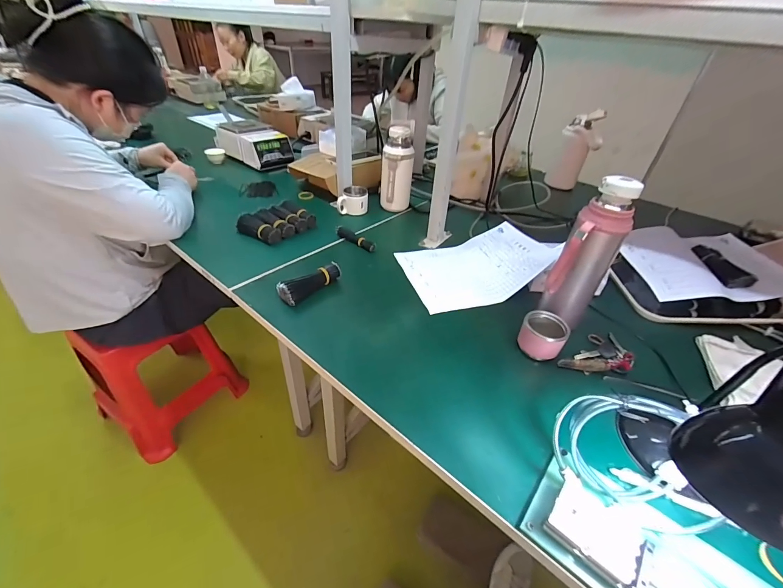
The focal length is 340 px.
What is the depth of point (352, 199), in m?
0.894
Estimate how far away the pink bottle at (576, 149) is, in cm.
110.9
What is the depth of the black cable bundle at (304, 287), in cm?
62.9
